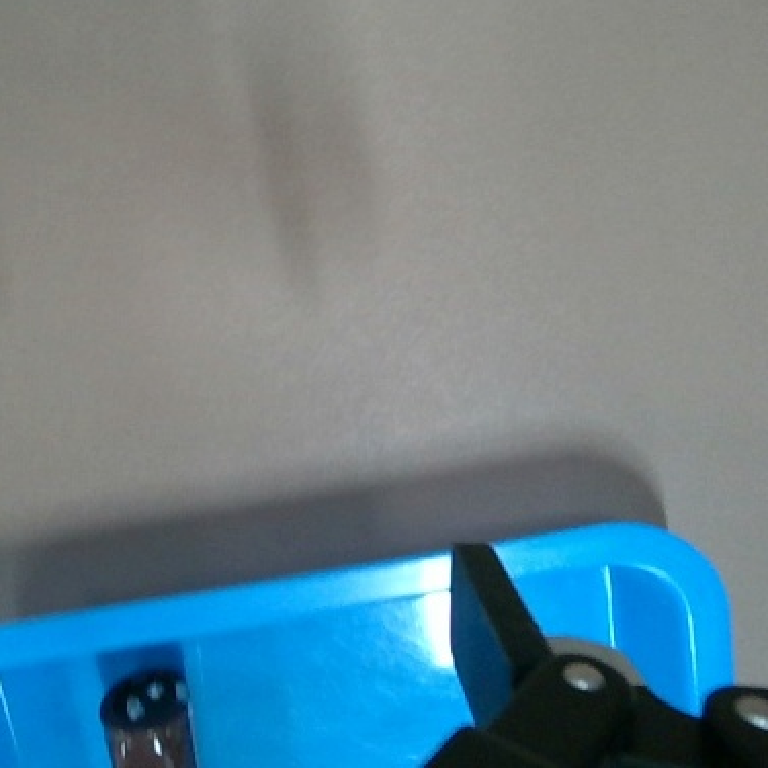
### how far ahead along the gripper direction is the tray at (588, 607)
approx. 102 millimeters

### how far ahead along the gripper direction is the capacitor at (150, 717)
approx. 82 millimeters

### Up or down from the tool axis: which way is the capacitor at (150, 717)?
down

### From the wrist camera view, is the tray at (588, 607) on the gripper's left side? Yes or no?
no

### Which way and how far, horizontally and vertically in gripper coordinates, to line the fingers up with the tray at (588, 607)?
121 millimeters right, 58 millimeters down

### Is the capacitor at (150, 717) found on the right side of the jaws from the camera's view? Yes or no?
no

